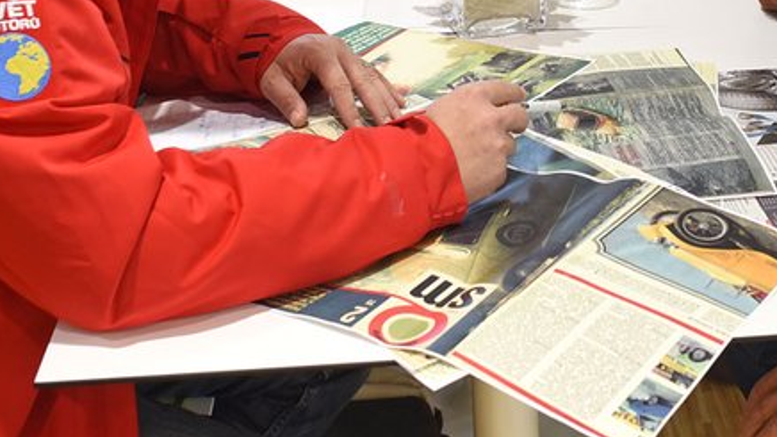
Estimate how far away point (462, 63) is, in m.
1.80
